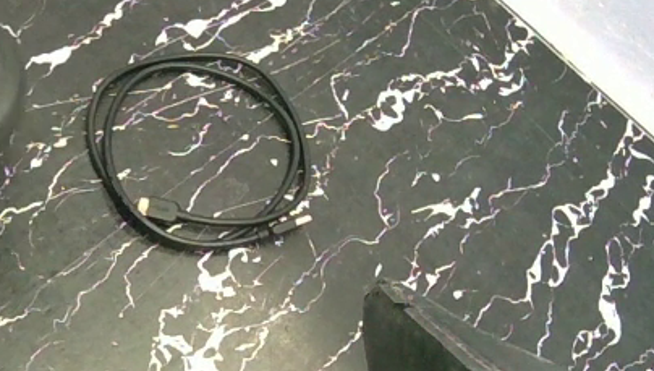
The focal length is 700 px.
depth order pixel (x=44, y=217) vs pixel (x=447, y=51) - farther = pixel (x=447, y=51)
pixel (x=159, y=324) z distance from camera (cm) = 41.2
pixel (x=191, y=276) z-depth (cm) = 43.4
